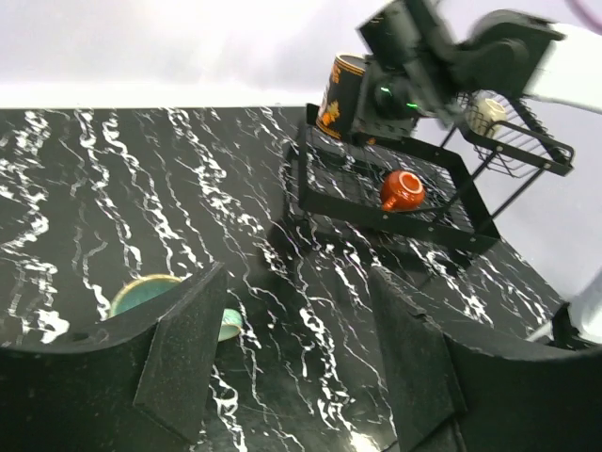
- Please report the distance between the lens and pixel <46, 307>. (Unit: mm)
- Maybe 415 millimetres.
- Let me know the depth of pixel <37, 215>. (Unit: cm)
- It's about 48.8 centimetres away.
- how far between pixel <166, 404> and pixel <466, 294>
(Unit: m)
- My estimate is 0.679 metres.
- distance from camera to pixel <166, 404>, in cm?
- The camera is 8.7 centimetres from pixel <166, 404>.
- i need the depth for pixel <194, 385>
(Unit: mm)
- Close to 109 millimetres.
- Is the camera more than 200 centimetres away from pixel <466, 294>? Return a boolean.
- False
